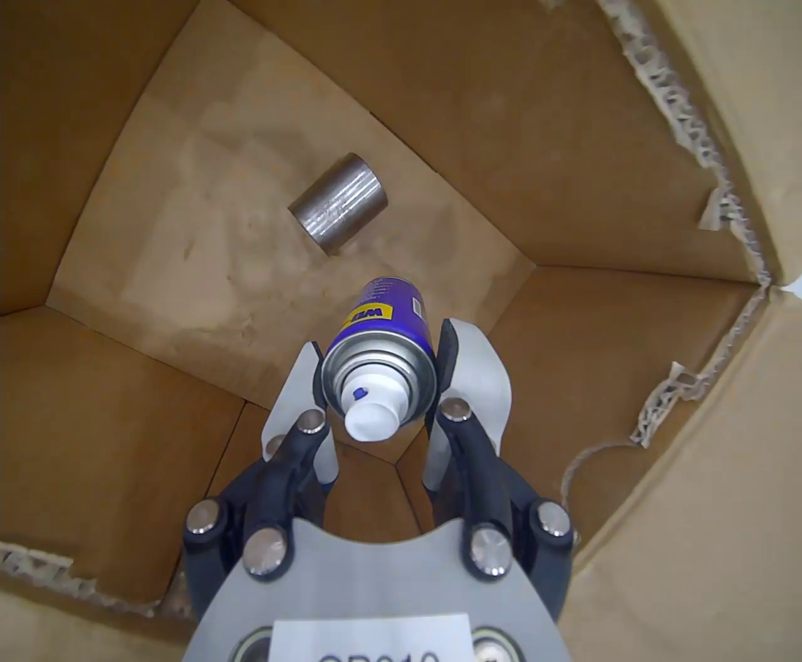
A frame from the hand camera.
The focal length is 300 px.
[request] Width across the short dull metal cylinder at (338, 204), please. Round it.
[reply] 0.06 m
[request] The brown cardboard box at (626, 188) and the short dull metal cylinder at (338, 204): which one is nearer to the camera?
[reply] The brown cardboard box
